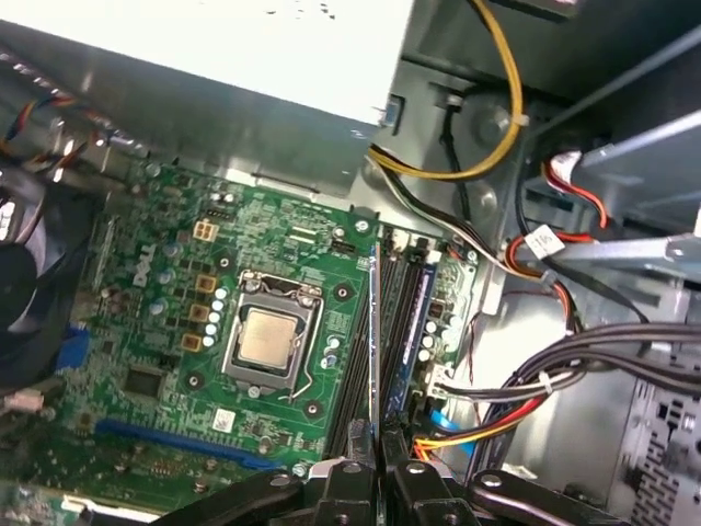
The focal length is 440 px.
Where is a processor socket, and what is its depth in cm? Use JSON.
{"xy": [278, 312], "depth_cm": 26.5}
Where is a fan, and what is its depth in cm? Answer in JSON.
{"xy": [47, 216], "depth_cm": 18.8}
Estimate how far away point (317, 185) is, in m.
0.257
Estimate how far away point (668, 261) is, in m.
0.150
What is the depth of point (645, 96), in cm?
18.6
